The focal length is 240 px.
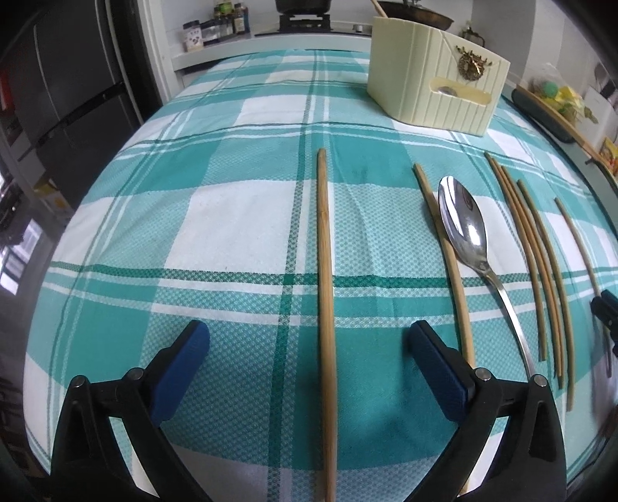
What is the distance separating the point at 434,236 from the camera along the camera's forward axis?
0.454ft

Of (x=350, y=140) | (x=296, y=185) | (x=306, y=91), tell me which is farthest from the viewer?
(x=306, y=91)

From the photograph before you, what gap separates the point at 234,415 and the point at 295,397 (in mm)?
29

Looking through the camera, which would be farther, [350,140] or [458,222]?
[350,140]

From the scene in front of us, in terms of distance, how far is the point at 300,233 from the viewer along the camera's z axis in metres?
0.140

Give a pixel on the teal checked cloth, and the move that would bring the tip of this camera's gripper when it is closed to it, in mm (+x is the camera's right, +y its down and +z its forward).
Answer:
[231,216], offset (-49, -61, 18)

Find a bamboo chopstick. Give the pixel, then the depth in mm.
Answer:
(325, 270), 125 mm

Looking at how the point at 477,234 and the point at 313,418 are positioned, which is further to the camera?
the point at 477,234

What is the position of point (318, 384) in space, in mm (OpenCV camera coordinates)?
(5, 57, 95)

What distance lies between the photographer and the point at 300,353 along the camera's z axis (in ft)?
0.339

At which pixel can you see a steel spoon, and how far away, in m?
(464, 224), 0.122 m

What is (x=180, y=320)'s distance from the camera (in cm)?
11.1

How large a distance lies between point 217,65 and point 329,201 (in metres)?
0.606

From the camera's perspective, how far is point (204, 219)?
148 mm

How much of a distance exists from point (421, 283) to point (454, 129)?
0.758 feet

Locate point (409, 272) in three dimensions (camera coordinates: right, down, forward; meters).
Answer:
(0.057, 0.009, 0.125)

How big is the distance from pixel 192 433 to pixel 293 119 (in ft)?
0.887

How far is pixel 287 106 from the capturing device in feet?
0.797

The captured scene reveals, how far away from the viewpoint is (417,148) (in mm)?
194

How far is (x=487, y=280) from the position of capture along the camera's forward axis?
4.72 inches

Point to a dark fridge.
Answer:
[70, 96]
